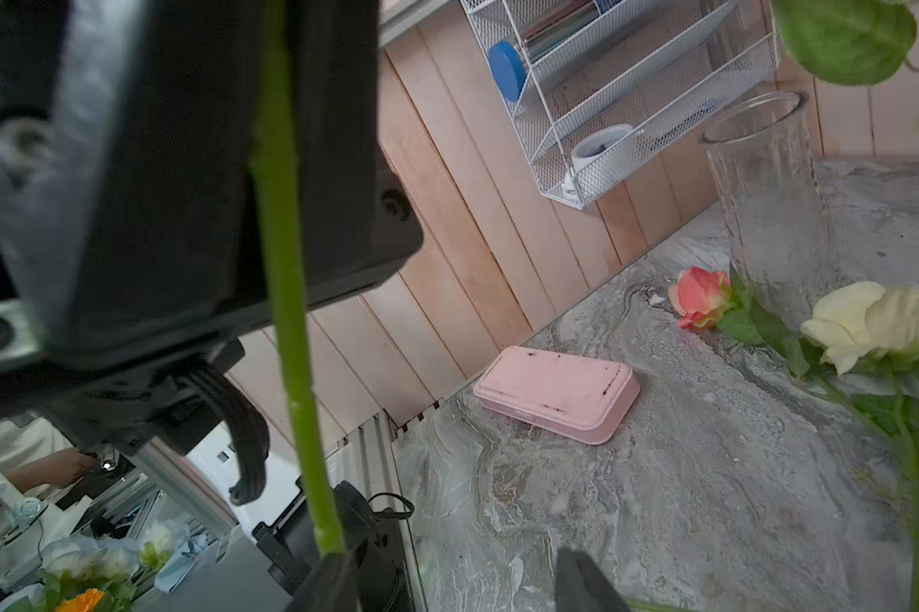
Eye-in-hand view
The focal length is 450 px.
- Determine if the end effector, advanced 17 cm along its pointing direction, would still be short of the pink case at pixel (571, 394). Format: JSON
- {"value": true}
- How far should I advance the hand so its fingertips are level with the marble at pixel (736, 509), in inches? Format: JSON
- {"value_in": 7.3}
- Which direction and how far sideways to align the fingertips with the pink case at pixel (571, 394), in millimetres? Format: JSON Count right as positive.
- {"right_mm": 119}
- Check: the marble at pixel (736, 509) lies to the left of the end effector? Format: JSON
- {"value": false}
